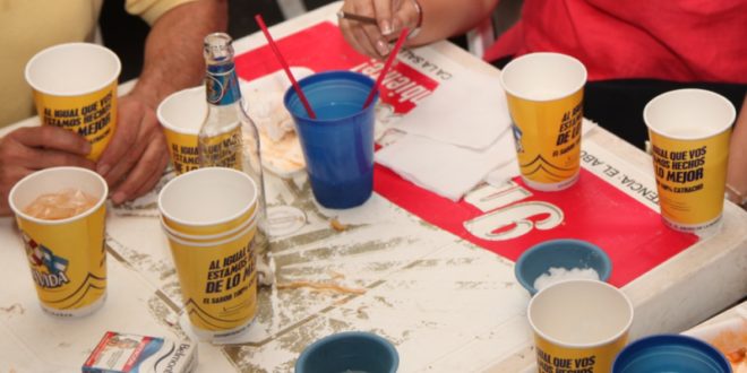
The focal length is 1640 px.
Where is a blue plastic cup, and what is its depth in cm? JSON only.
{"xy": [336, 136], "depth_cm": 153.6}
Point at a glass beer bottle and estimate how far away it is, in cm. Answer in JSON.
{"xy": [229, 123], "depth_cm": 148.1}
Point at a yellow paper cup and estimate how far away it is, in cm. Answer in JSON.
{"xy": [65, 242], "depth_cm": 142.9}
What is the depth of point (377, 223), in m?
1.57
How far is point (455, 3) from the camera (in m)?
1.84
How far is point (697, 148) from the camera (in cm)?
145.5
